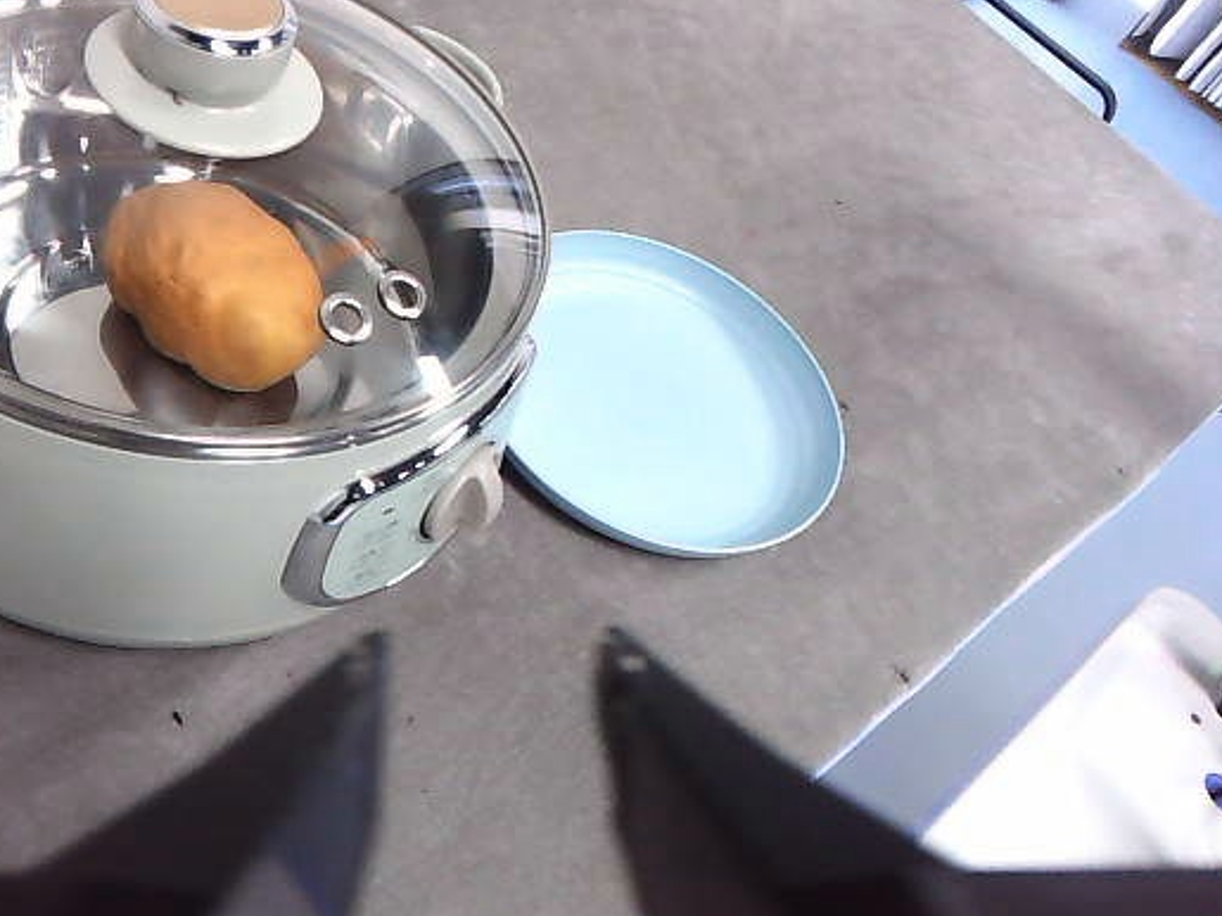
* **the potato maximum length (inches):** 4
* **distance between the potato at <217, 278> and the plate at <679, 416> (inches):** 10
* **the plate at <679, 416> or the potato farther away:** plate
